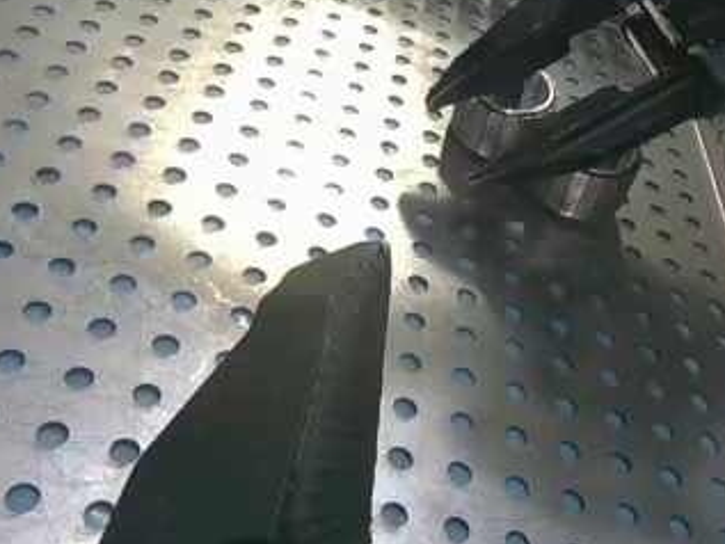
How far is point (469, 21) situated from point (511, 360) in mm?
186

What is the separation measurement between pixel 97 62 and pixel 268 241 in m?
0.084

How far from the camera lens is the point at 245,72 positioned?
307mm

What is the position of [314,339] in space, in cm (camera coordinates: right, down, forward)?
(-0.4, 0.6, 8.2)

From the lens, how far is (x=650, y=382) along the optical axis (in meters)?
0.264

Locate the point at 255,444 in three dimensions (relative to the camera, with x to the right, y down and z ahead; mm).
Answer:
(-8, 13, 72)

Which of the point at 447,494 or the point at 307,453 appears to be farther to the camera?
the point at 447,494

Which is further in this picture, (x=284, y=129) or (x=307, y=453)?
(x=284, y=129)

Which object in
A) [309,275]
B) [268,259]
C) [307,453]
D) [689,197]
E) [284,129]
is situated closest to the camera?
[307,453]

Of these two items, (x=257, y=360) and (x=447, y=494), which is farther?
(x=447, y=494)

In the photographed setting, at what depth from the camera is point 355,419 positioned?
87 millimetres

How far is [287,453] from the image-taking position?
0.230ft

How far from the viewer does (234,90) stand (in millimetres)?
298

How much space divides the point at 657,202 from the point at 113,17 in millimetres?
205

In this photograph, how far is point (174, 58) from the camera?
0.985ft

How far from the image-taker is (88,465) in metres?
0.197

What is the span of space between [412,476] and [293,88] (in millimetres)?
149

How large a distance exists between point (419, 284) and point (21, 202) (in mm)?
108

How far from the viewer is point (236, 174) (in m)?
0.271

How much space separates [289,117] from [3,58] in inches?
3.40

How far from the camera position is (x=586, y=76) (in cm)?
38.2

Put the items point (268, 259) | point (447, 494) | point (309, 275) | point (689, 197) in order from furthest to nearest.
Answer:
point (689, 197), point (268, 259), point (447, 494), point (309, 275)

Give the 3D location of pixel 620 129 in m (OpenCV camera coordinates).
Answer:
(0.080, -0.044, 0.271)
